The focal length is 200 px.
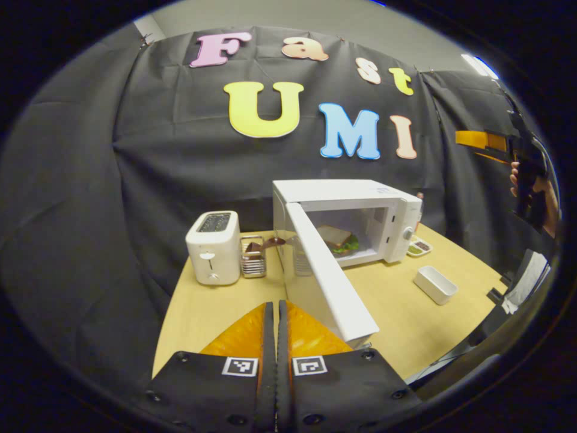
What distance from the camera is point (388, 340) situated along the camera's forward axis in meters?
0.303

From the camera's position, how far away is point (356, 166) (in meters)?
0.915

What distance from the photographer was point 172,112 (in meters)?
0.569

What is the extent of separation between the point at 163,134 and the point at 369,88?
105.6 centimetres

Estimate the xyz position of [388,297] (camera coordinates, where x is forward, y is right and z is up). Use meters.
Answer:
(0.446, 0.288, -0.255)

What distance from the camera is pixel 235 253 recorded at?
503mm

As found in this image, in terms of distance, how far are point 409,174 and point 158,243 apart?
1.452 metres

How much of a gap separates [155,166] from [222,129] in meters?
0.327

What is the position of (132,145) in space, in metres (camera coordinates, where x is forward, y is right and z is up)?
(0.544, -0.634, 0.344)

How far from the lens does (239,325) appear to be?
0.325 ft

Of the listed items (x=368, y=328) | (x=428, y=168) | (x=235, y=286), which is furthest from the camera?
(x=428, y=168)

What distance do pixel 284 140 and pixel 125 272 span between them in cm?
93.3

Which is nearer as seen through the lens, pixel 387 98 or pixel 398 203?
pixel 398 203

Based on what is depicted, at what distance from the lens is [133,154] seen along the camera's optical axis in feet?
1.842

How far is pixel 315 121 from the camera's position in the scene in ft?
2.533

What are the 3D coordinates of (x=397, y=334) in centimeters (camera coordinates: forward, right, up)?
(31.3, 26.5, -30.8)

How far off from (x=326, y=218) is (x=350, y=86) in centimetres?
79.0

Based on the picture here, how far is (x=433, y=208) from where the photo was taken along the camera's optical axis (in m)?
1.021

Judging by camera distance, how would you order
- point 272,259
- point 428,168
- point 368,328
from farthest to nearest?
point 428,168 > point 272,259 > point 368,328

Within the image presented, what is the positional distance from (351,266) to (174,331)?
1.855 feet

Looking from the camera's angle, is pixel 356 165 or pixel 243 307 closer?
pixel 243 307

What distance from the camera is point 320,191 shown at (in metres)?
0.540

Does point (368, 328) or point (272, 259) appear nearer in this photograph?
point (368, 328)
